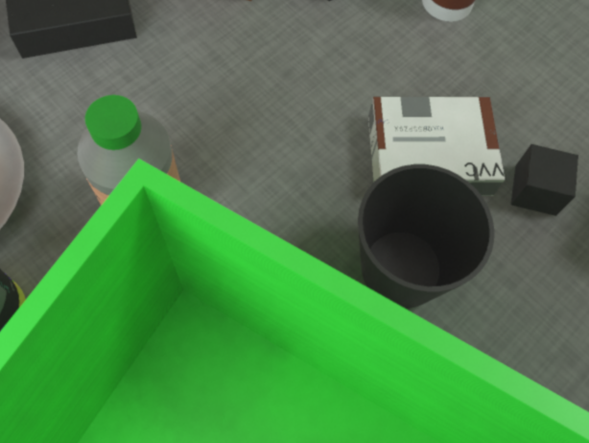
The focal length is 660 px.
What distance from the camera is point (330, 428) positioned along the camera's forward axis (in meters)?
0.438

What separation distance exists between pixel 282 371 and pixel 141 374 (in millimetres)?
93

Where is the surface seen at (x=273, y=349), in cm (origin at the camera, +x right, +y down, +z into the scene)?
(-1.4, 8.7, 45.6)

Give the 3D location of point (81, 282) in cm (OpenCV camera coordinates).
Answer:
(-9.8, 2.8, 30.9)

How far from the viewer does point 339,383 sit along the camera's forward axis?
0.449 metres

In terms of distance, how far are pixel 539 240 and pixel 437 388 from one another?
210 millimetres

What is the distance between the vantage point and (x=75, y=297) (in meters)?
0.312

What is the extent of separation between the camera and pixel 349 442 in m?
0.435

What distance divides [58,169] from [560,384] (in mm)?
395

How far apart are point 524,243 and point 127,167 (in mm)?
294

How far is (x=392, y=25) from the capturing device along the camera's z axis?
0.573m

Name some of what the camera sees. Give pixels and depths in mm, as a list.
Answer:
- block [545,180]: 478 mm
- cup [422,233]: 486 mm

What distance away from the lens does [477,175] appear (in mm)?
484

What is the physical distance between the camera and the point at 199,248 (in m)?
0.357

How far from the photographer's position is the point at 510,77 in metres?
0.556
